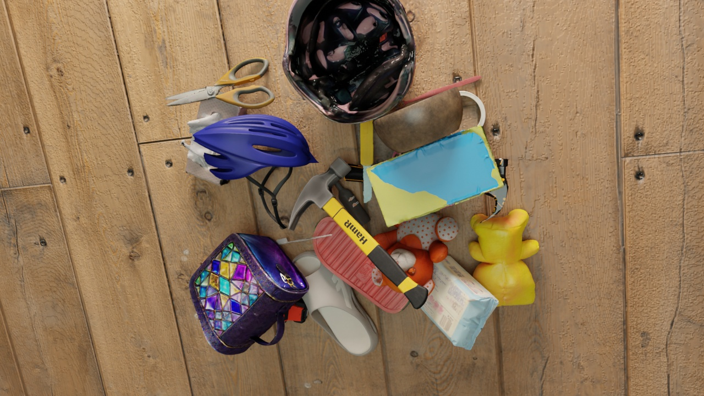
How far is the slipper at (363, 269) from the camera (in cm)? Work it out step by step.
Edge pixels: (316, 226), (398, 312)
Physical size across the view: about 24.8 cm
Size in the image = sqrt((398 - 316)^2 + (312 - 226)^2) = 119 px
Focal length: about 500 px
Depth = focal length * physical size / size in the image = 500 * 24.8 / 119 = 104.2 cm
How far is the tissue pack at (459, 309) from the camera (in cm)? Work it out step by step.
Edge pixels: (434, 263), (490, 315)
Physical size across the view: about 14.9 cm
Size in the image = sqrt((490 - 434)^2 + (315 - 263)^2) = 76 px
Depth = focal length * physical size / size in the image = 500 * 14.9 / 76 = 98.0 cm
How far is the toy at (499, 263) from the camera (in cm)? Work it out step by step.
Edge pixels: (510, 211), (510, 306)
Physical size across the view: about 18.3 cm
Size in the image = 306 - 211 = 95 px
Depth = focal length * physical size / size in the image = 500 * 18.3 / 95 = 96.3 cm
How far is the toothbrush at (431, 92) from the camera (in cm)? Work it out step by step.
Edge pixels: (393, 108), (481, 76)
Physical size across the view: about 17.8 cm
Size in the image = sqrt((481 - 393)^2 + (108 - 76)^2) = 94 px
Depth = focal length * physical size / size in the image = 500 * 17.8 / 94 = 94.7 cm
